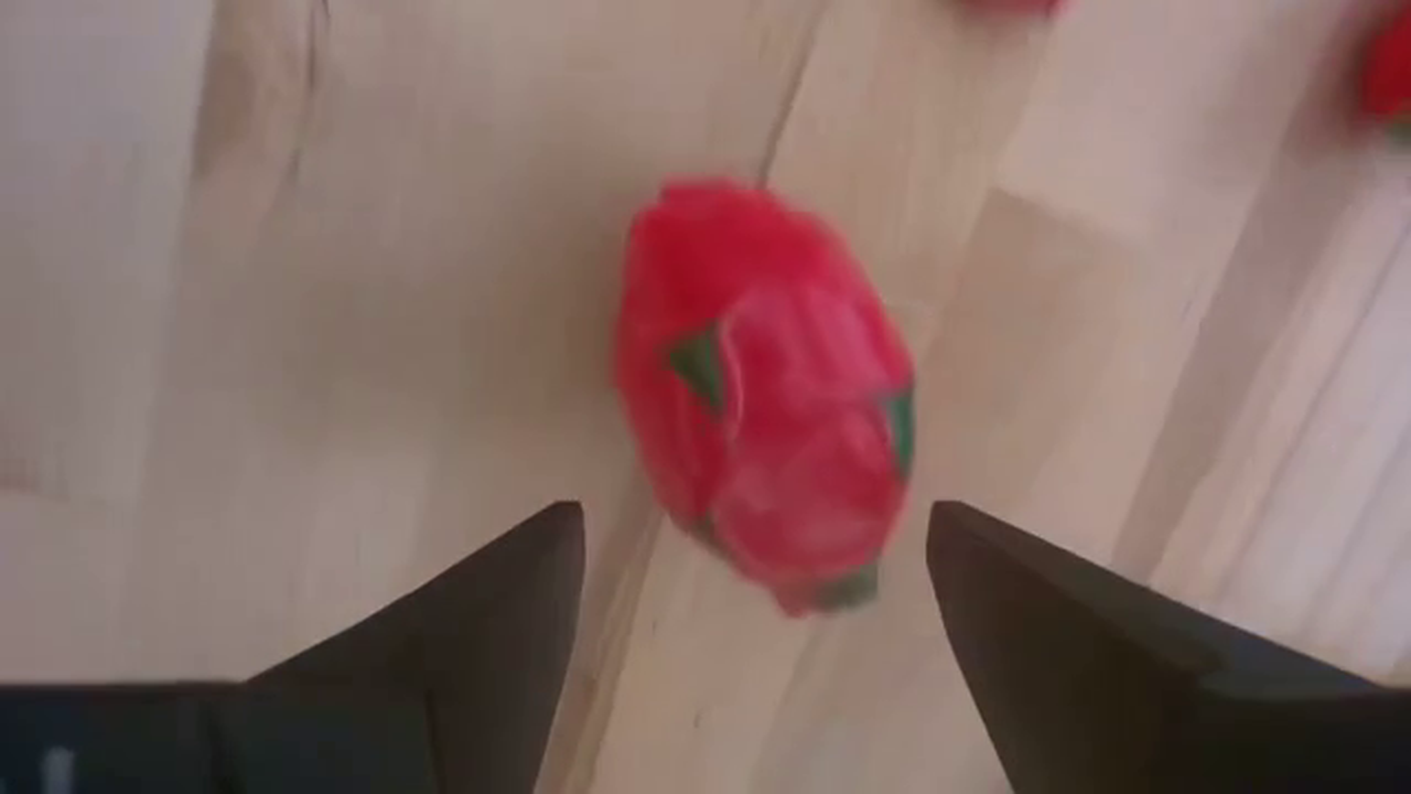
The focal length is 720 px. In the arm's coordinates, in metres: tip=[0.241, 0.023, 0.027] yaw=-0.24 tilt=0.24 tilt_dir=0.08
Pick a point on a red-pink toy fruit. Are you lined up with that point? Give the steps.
Red-pink toy fruit: pixel (768, 395)
Going straight down, the gripper lands at: (768, 522)
Error right in the image ≈ -0.002 m
Error up in the image ≈ 0.021 m
Image right, in the arm's axes = (cos(yaw), sin(yaw)) = (cos(-0.24), sin(-0.24)) = (0.971, -0.238)
Image up, in the arm's axes = (-sin(yaw), cos(yaw)) = (0.238, 0.971)
Move = error right × image right + error up × image up = -0.002 × (0.971, -0.238) + 0.021 × (0.238, 0.971) = (0.003, 0.021) m
Target = tip + move = (0.241, 0.023) + (0.003, 0.021) = (0.244, 0.044) m
Length of the move = √(0.003² + 0.021²) = 0.021 m
Lined up (within 0.02 m)? 0.021 ≥ 0.02, so no
